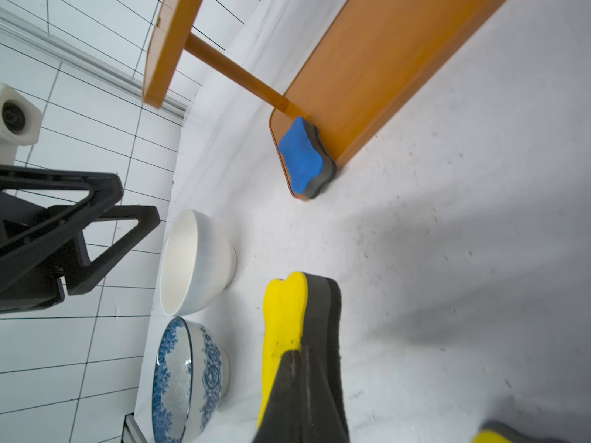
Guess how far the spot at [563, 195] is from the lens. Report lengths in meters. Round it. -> Approx. 0.11 m
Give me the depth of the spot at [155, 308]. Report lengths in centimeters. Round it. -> Approx. 59 cm
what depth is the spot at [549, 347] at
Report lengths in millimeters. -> Approx. 106 mm
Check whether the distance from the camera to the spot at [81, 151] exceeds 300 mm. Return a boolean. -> True
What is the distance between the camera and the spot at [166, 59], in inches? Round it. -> Approx. 7 in
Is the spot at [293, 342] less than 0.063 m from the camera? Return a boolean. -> False
